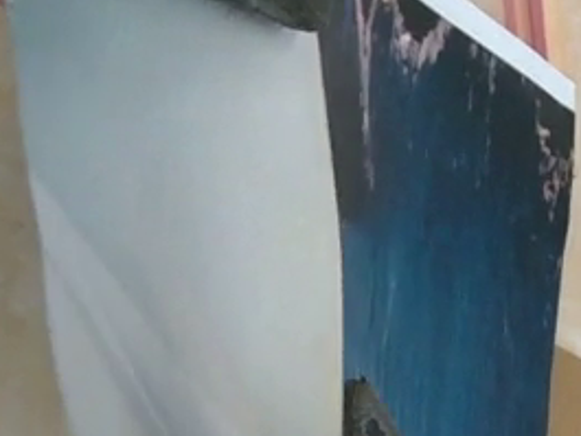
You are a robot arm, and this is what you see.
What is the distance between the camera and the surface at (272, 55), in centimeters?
8.7
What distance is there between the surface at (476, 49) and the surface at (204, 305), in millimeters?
362
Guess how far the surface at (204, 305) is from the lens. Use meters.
0.086
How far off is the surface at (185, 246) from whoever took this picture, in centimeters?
8.5
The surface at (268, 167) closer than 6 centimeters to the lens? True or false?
False
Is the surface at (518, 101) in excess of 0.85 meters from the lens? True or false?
False
